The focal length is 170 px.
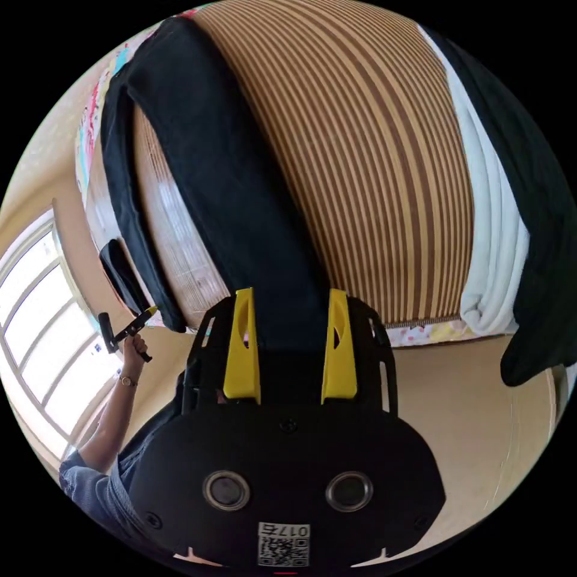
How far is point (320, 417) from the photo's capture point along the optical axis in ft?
0.150

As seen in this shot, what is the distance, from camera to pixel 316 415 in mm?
46

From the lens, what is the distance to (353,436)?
40 mm

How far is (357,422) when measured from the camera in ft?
0.142

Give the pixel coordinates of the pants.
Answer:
(240, 180)

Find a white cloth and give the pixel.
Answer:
(493,240)

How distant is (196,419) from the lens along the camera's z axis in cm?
4.2

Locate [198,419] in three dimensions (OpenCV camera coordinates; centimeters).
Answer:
(-3.1, 4.2, 4.3)

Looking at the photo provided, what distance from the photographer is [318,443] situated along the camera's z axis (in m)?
0.039

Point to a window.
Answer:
[42,342]

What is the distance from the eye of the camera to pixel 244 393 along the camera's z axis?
0.059m

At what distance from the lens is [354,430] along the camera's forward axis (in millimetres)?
41

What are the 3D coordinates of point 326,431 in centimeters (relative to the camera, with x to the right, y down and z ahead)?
(1.2, 4.2, 4.2)
